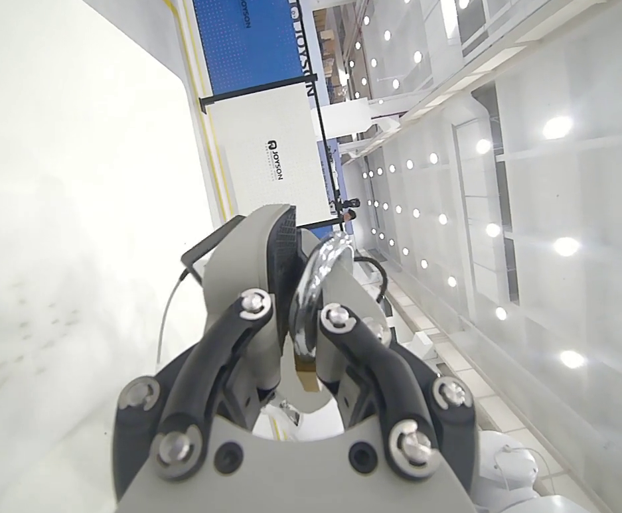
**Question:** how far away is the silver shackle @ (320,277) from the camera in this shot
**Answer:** Depth: 4.8 in.

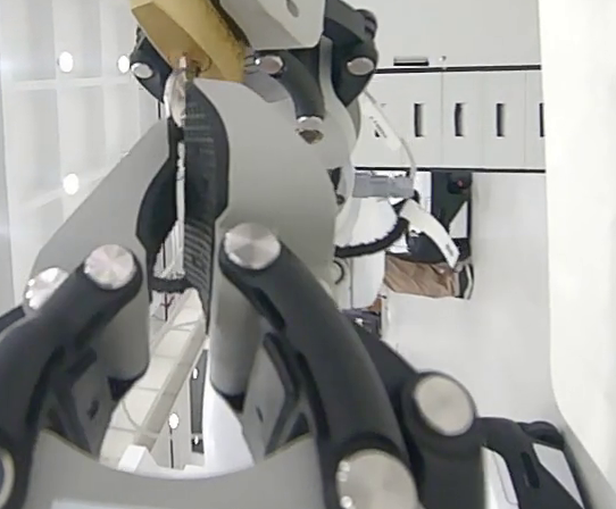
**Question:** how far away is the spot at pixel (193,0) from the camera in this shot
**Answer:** Depth: 5.8 in.

